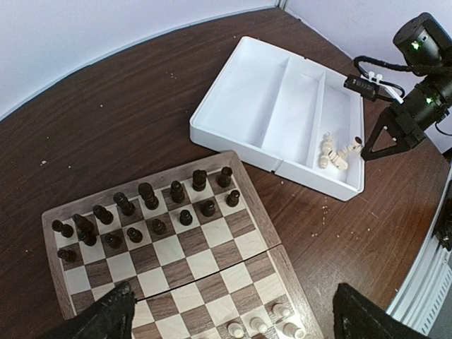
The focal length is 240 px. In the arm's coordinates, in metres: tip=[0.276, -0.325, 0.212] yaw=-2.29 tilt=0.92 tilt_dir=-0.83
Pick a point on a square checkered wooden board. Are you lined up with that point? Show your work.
Square checkered wooden board: pixel (167, 261)
Where the gripper would land, going straight down: (211, 294)
Offset right in the image ≈ -0.053 m
Offset up in the image ≈ 0.035 m
Image right, in the arm's axes = (cos(yaw), sin(yaw)) = (cos(-2.29), sin(-2.29)) = (-0.659, -0.752)
Image up, in the arm's axes = (-sin(yaw), cos(yaw)) = (0.752, -0.659)
Move = offset right · image right + offset up · image up = -0.053 · (-0.659, -0.752) + 0.035 · (0.752, -0.659) = (0.061, 0.017) m
Target = tip + move = (0.276, -0.325) + (0.061, 0.017) = (0.337, -0.308) m
Length of the move = √(0.061² + 0.017²) = 0.063 m
Lined up (within 0.02 m)? 0.063 ≥ 0.02, so no
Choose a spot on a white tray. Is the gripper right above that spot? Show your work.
White tray: pixel (272, 104)
Where the gripper would land, going straight down: (211, 294)
Offset right in the image ≈ 0.094 m
Offset up in the image ≈ 0.311 m
Image right, in the arm's axes = (cos(yaw), sin(yaw)) = (cos(-2.29), sin(-2.29)) = (-0.659, -0.752)
Image up, in the arm's axes = (-sin(yaw), cos(yaw)) = (0.752, -0.659)
Move = offset right · image right + offset up · image up = 0.094 · (-0.659, -0.752) + 0.311 · (0.752, -0.659) = (0.172, -0.276) m
Target = tip + move = (0.276, -0.325) + (0.172, -0.276) = (0.448, -0.601) m
Length of the move = √(0.172² + (-0.276)²) = 0.325 m
Lined up (within 0.02 m)? 0.325 ≥ 0.02, so no
